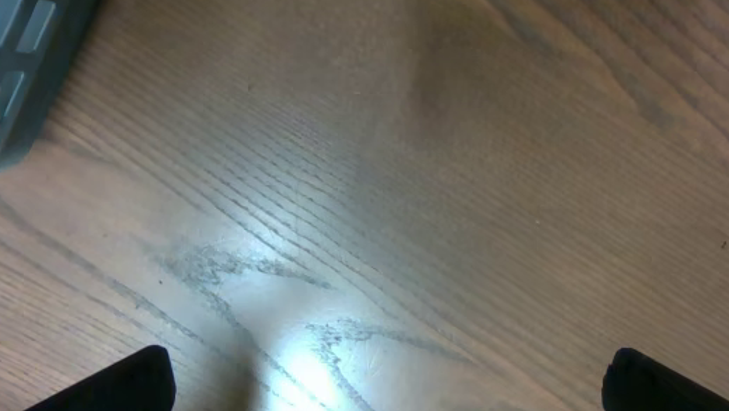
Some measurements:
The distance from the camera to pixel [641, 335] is 11.2 in.
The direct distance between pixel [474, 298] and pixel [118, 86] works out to 9.6 in.
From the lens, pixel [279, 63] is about 10.1 in away.
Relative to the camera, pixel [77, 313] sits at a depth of 11.4 in.
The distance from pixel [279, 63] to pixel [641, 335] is 11.1 in.
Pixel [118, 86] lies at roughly 10.3 in from the camera.
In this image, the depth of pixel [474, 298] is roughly 11.1 in.
